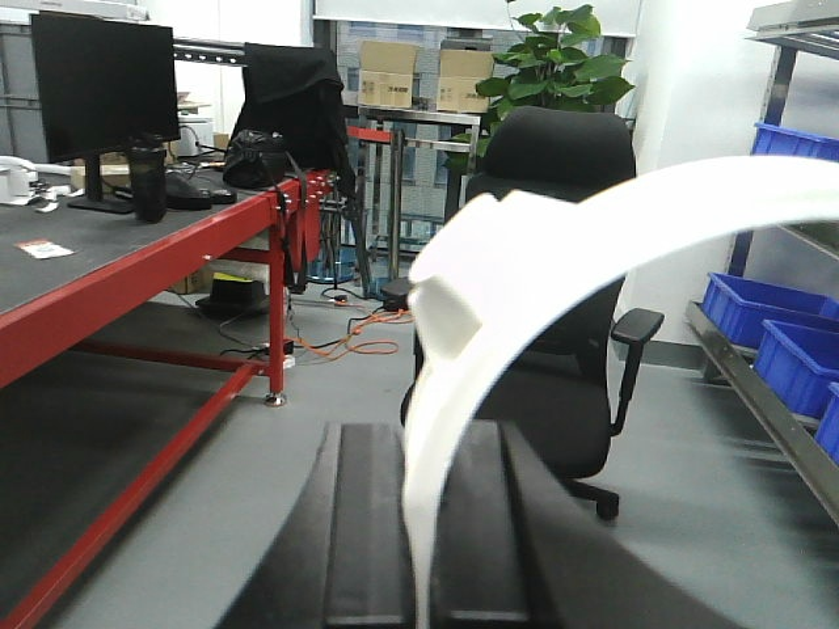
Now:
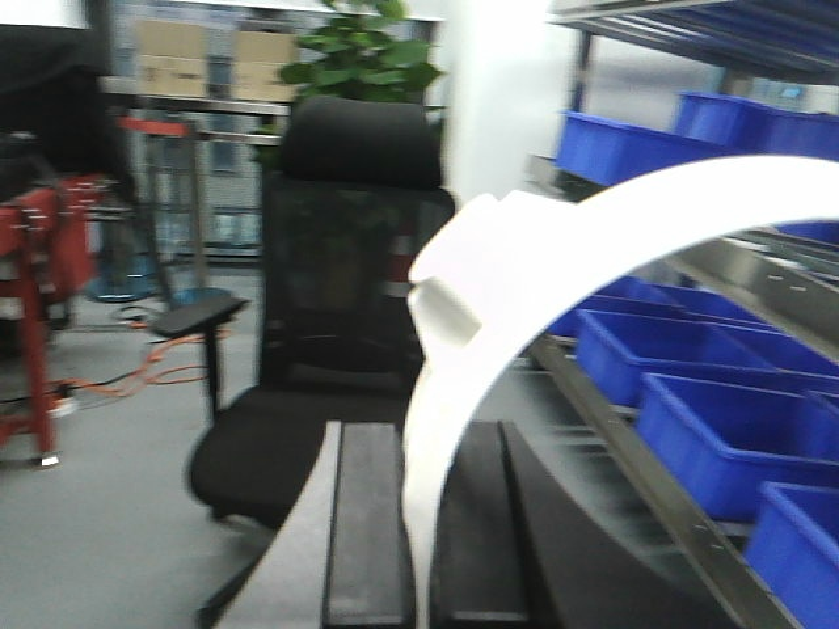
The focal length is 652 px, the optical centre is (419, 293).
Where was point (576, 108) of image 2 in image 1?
[769, 120]
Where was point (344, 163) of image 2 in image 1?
[533, 165]
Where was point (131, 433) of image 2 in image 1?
[333, 390]
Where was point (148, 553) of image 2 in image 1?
hidden
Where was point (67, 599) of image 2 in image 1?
[282, 507]
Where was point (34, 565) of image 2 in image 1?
[259, 478]
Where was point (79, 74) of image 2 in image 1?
[324, 86]
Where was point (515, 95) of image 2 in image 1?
[710, 105]
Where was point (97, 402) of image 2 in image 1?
[311, 361]
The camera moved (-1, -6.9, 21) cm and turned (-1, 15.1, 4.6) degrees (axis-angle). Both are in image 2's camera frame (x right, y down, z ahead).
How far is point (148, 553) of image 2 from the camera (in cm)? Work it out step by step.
Match in image 1: hidden, so can't triangulate
Depth ≈ 161.6 cm
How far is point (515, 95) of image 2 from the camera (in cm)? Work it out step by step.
Match in image 1: (710, 105)
Lens distortion: small
Without the rotation = (710, 105) rotated by (1, -15.1, -4.6) degrees = (508, 92)
Disparity in x = 508 - 515 = -7 px, too small to triangulate
Depth ≈ 246.5 cm
